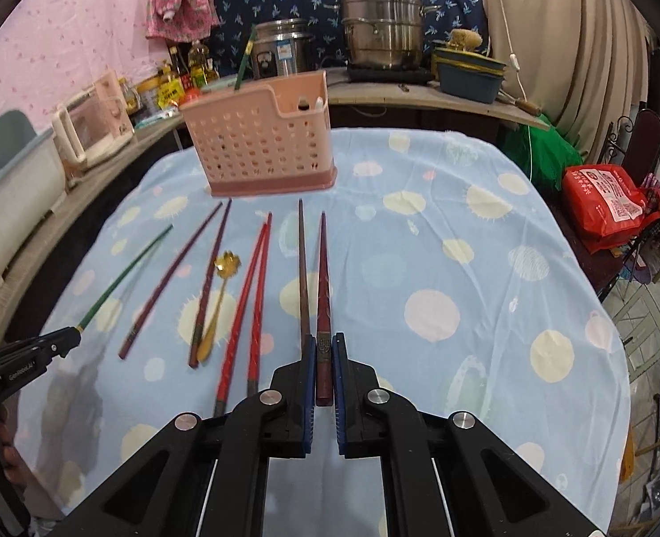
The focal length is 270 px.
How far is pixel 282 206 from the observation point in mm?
333

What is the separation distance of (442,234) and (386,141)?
8.38 inches

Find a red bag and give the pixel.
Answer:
[607,203]

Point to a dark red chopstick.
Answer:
(324, 297)

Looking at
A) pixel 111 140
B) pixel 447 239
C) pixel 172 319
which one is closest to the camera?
pixel 172 319

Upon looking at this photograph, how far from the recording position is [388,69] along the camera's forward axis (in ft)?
2.289

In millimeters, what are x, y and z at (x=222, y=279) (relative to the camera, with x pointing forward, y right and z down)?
(262, -108, 10)

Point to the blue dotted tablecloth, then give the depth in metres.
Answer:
(478, 262), 0.237 metres

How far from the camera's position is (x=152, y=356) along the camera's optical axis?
0.206 metres

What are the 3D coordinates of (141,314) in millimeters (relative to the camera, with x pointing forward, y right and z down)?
(240, -201, 47)

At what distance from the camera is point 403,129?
748 mm

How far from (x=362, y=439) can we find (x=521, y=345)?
186mm

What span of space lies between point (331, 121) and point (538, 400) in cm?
80.8

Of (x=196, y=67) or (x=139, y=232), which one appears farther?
(x=196, y=67)

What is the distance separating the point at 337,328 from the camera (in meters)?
0.212

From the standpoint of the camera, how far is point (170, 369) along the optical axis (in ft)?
0.646

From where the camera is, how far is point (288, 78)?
290mm

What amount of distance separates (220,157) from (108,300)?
23.7 centimetres

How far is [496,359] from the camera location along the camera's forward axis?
0.173 metres

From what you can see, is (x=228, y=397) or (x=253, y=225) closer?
(x=228, y=397)
